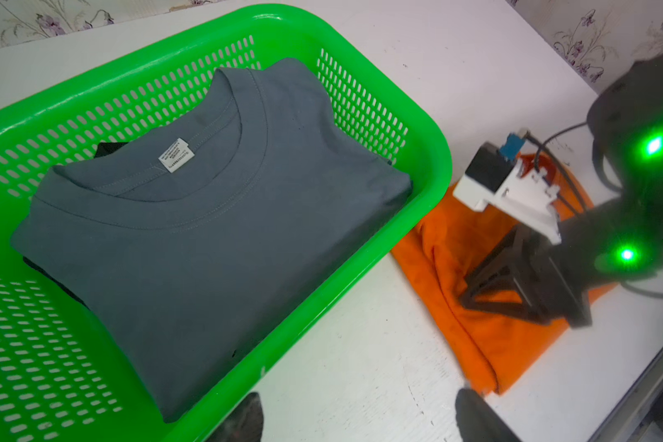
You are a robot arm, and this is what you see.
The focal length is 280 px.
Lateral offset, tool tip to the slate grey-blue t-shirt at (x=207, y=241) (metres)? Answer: left by 0.139 metres
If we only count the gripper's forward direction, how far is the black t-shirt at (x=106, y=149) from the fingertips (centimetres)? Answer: 19.4 centimetres
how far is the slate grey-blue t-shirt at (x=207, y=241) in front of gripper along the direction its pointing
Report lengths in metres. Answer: 0.161 metres
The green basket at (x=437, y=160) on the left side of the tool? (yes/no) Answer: no
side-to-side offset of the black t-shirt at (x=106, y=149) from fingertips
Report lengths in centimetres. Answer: left by 22.8 centimetres
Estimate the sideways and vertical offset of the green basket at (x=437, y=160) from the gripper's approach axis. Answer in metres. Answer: right by 0.067 metres; up by 0.038 metres
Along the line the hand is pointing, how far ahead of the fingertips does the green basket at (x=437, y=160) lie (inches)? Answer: 7.8 inches
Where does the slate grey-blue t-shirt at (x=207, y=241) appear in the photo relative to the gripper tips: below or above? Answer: above
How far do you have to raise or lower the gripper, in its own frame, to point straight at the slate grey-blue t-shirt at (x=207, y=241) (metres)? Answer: down by 0.021 metres
